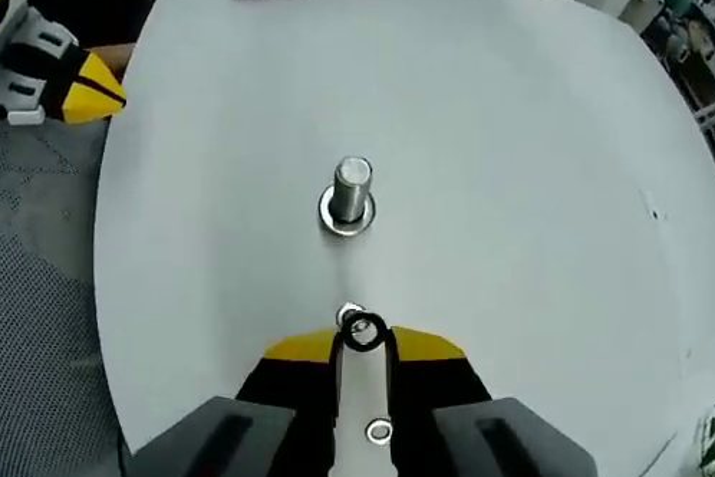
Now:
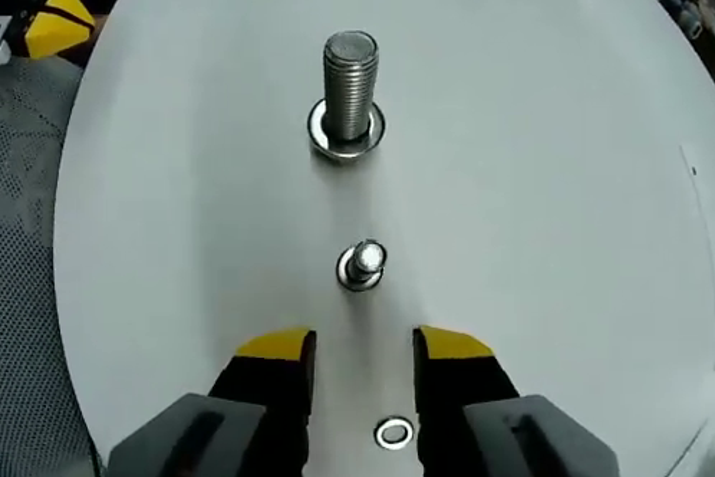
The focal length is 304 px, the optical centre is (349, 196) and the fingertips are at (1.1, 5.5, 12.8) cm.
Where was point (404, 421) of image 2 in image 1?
[386, 421]
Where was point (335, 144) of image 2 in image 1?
[337, 223]
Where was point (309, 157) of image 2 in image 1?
[317, 229]
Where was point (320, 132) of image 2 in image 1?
[327, 213]
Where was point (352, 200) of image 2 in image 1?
[349, 265]
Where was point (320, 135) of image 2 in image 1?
[327, 215]
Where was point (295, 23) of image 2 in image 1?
[299, 89]
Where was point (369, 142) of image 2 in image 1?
[364, 223]
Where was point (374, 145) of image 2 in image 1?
[367, 225]
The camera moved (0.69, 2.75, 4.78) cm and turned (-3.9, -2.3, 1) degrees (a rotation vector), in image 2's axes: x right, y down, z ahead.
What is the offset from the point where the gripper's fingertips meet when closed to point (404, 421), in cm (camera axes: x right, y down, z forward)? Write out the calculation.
Match in image 1: (386, 421)
Lens distortion: too large to triangulate
Estimated depth ≈ 10.6 cm
Right of the camera ≈ 2.5 cm
Down from the camera ≈ 10.0 cm
Offset = (right, down, depth) - fingertips = (2.5, 10.0, 10.6) - (1.1, 5.5, 12.8) = (1.4, 4.5, -2.2) cm
Is that point where the fingertips would close? no
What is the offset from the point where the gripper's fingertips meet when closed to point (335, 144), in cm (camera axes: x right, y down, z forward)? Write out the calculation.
Match in image 1: (337, 223)
Lens distortion: small
Without the rotation = (337, 223) rotated by (3.9, 2.3, -1) degrees = (350, 202)
Shift in y = 202 - 144 = 58 px
Pixels from centre = 202 - 196 = 6 px
Depth = (focal length × move down - pixels from centre × move ahead) / shift = (304 × 2.75 - 6 × 4.78) / 58 = (836 - 28.68) / 58 = 807.32 / 58 = 13.9 cm
Right of the camera = (x - centre x) × depth / focal length = (335 - 349) × 13.9 / 304 = -0.6 cm
Down from the camera = (y - centre y) × depth / focal length = (144 - 196) × 13.9 / 304 = -2.4 cm
Offset = (right, down, depth) - fingertips = (-0.6, -2.4, 13.9) - (1.1, 5.5, 12.8) = (-1.7, -7.9, 1.1) cm
Is that point where the fingertips would close? no
